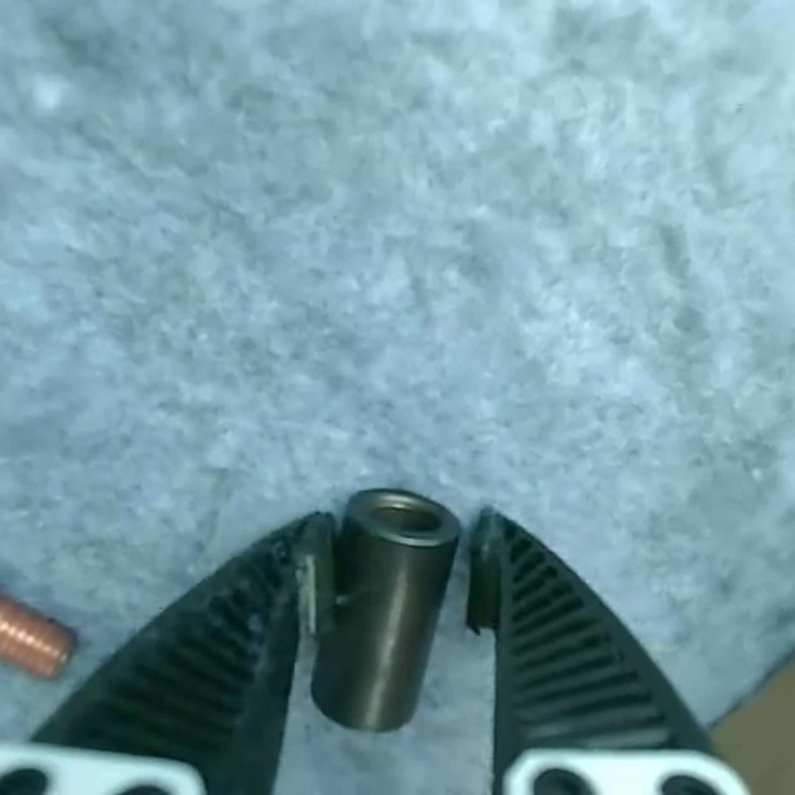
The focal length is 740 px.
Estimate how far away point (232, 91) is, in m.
0.10
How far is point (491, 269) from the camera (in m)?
0.11
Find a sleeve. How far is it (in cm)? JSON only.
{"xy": [378, 636], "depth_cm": 11.0}
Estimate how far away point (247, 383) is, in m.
0.11
